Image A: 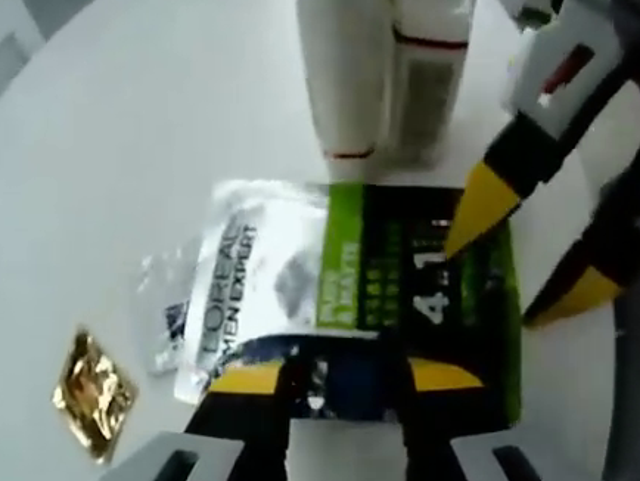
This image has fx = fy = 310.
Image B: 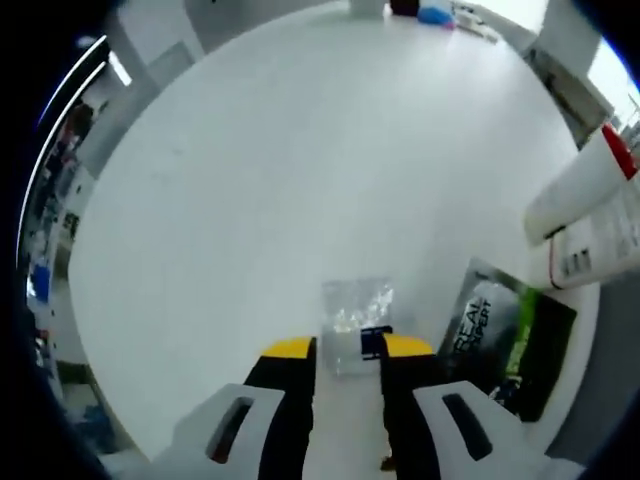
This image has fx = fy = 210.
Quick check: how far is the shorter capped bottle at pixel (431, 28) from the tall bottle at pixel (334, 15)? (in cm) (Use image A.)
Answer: 3.7 cm
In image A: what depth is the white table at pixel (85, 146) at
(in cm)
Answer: 21.8 cm
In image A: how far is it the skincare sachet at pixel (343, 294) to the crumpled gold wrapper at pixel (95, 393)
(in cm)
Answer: 15.6 cm
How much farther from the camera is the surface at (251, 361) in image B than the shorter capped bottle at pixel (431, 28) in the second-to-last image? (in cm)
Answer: 4.9 cm
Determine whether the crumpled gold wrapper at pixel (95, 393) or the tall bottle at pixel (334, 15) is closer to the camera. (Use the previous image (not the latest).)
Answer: the tall bottle
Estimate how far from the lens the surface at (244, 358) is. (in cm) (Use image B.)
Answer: 13.3 cm
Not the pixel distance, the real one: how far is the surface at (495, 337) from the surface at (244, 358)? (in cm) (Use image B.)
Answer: 19.0 cm
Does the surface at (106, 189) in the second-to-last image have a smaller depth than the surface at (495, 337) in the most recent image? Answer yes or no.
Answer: no
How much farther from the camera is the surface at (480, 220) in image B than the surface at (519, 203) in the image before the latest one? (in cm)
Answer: 5.6 cm
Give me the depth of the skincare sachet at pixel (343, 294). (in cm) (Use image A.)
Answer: 13.6 cm
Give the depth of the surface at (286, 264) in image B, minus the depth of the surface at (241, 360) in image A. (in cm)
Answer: 2.3 cm
